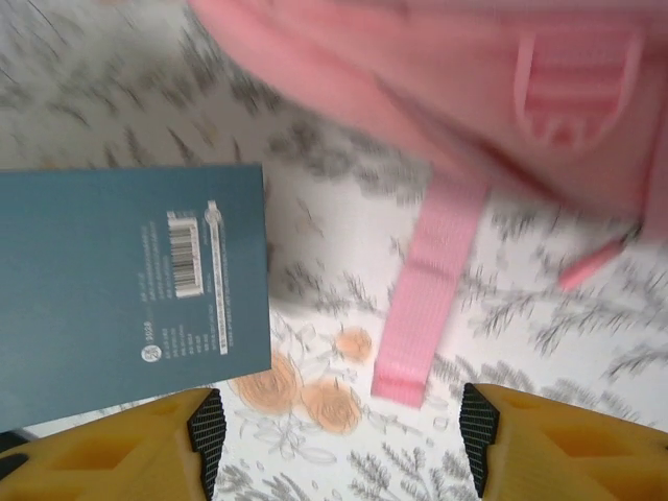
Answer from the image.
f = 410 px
(1) Measuring each object's horizontal distance from the right edge of the image, which is farther, the metal zip slider near x=588, y=265 or the book near x=136, y=296?
Solution: The book
(2) Viewing the camera frame correctly, on which side of the gripper is the book near x=136, y=296, right or left?
Solution: Left
